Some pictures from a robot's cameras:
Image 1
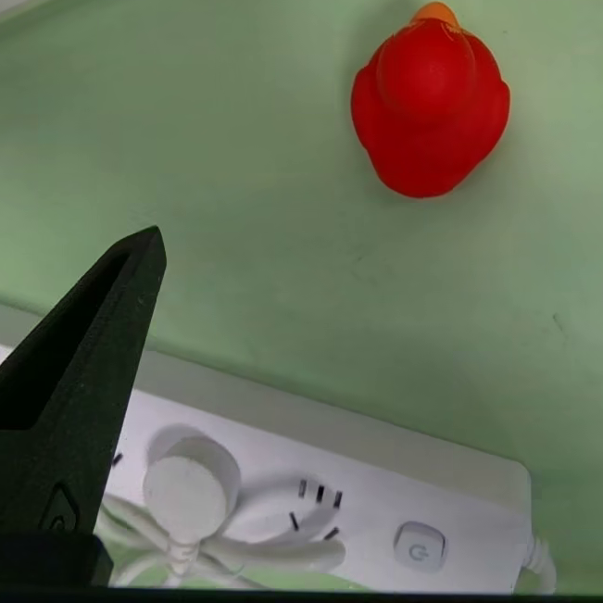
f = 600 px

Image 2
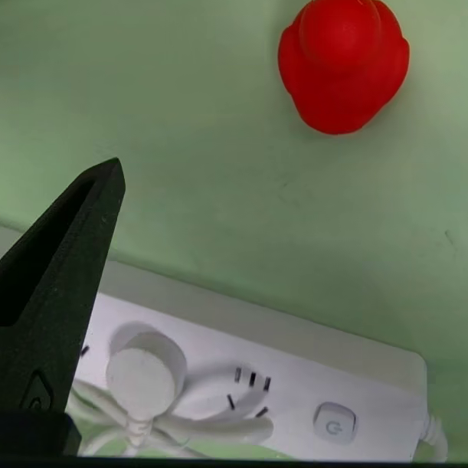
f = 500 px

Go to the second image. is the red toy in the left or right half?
right

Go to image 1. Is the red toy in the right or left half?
right

